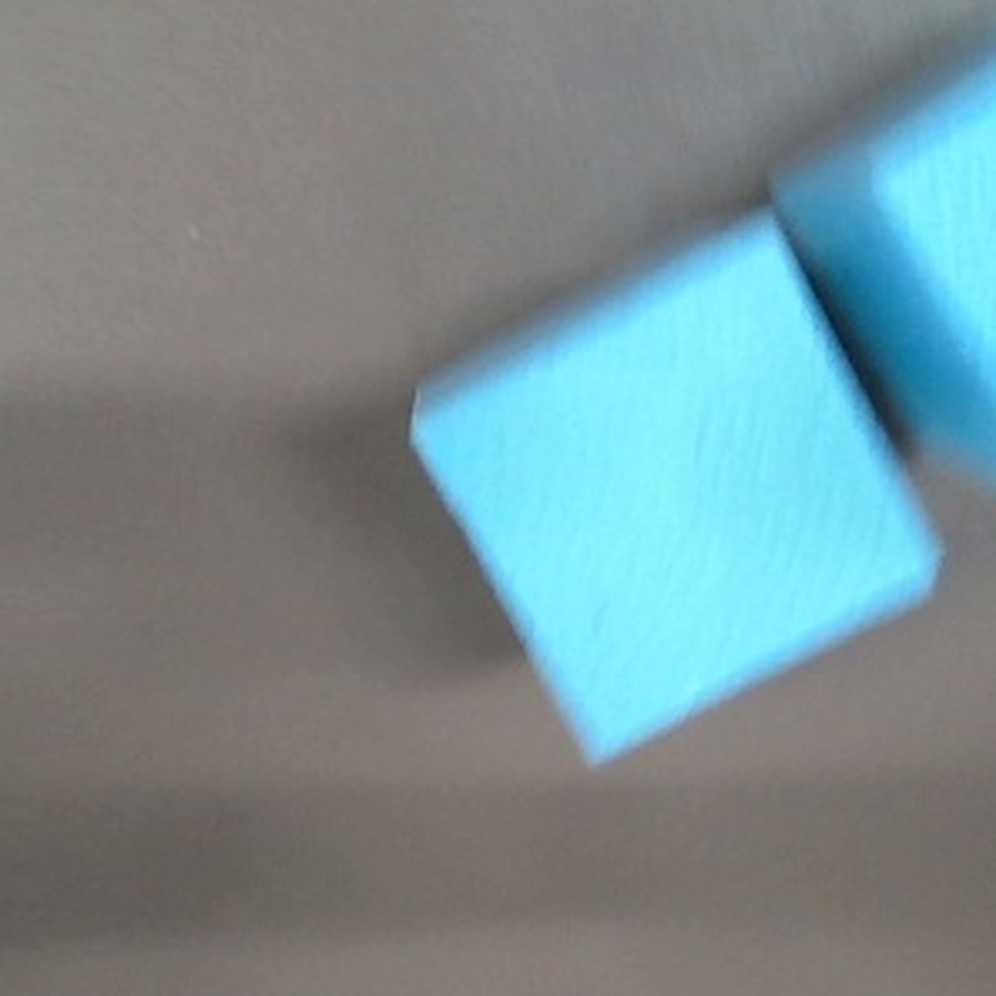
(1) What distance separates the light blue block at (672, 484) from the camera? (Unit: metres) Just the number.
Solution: 0.190
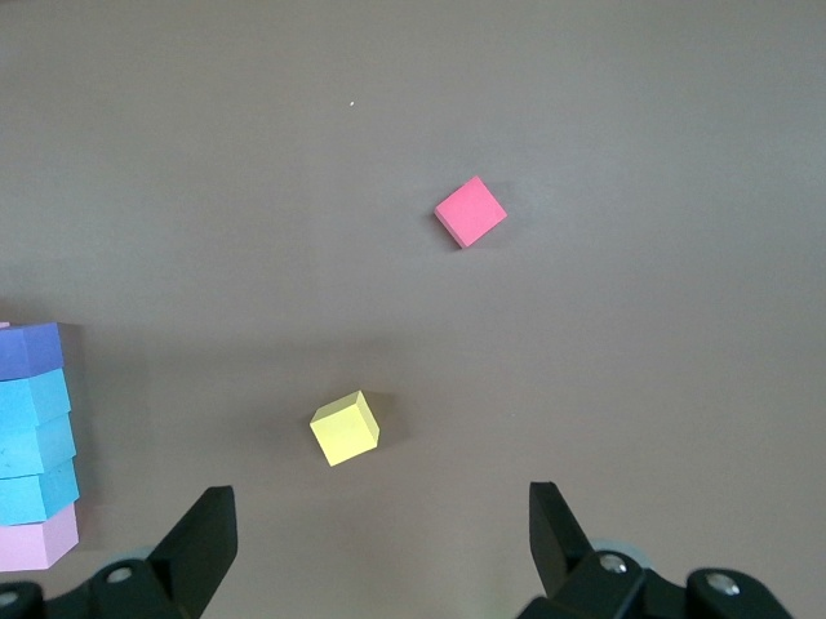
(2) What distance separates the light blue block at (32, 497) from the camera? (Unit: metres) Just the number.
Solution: 0.606
